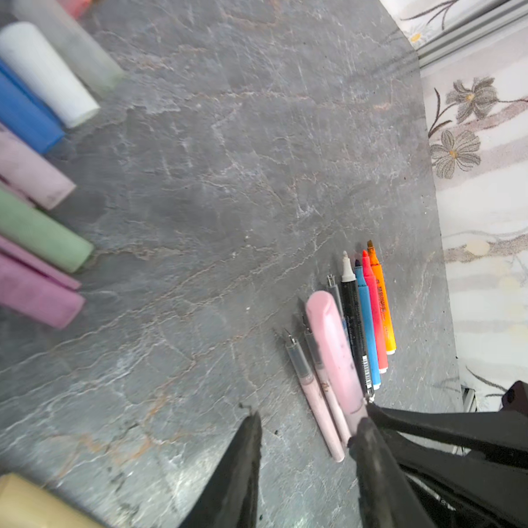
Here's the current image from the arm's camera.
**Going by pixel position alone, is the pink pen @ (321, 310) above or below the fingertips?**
above

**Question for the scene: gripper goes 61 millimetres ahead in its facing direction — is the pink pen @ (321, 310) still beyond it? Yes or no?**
yes

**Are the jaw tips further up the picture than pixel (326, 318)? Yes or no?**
no

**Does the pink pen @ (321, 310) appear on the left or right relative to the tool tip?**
right

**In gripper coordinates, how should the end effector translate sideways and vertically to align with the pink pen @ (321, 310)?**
right 11 millimetres / down 35 millimetres

